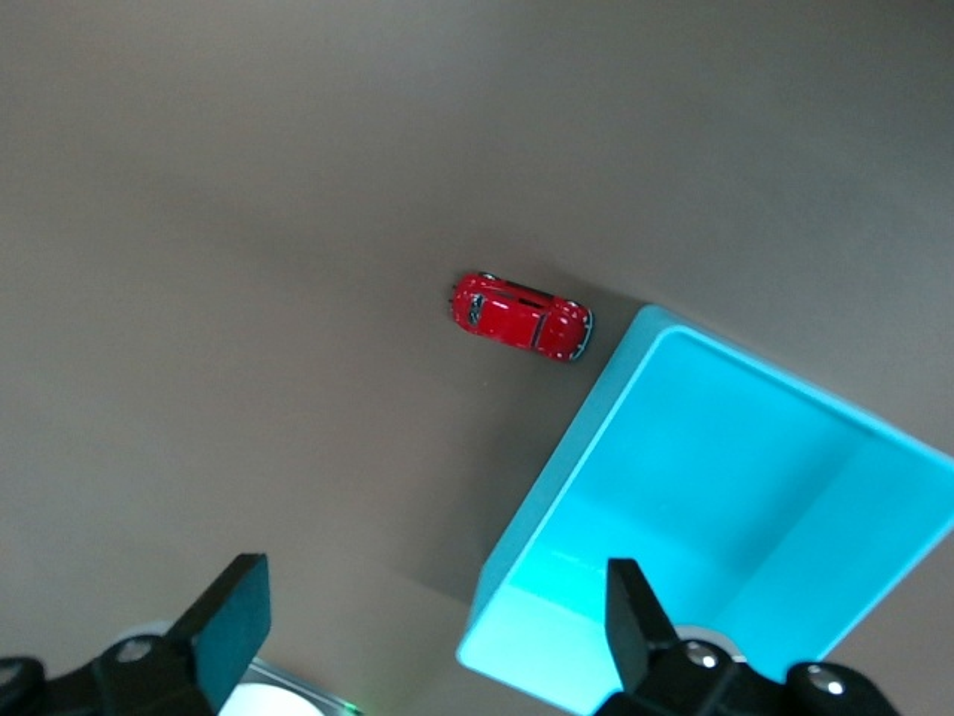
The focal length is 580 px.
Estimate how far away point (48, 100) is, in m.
0.405
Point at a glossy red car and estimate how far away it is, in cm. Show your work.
Location: (522, 316)
Opposite edges: (453, 294), (588, 338)
Size in the image = sqrt((588 - 453)**2 + (338 - 294)**2) = 142 px
True size ~ 9.6 cm
Depth = focal length * true size / size in the image = 580 * 9.6 / 142 = 39.2 cm
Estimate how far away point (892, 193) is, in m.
0.369
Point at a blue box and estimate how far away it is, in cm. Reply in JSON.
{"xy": [769, 507], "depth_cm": 45.4}
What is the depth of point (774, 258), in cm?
38.9
